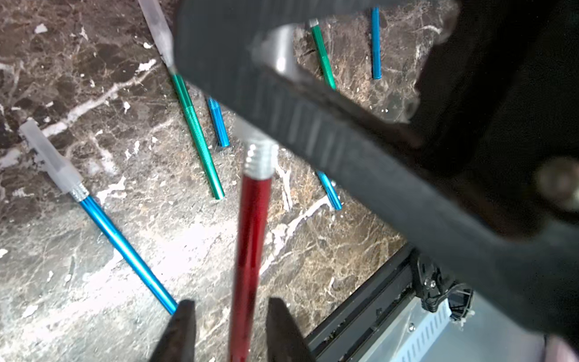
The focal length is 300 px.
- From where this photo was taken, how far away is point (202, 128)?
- about 20.8 cm
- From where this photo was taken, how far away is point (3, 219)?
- about 13.3 cm
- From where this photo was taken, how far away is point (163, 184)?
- about 19.1 cm
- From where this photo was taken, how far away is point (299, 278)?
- about 28.5 cm
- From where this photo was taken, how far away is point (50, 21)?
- about 13.8 cm
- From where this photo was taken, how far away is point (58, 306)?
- about 15.5 cm
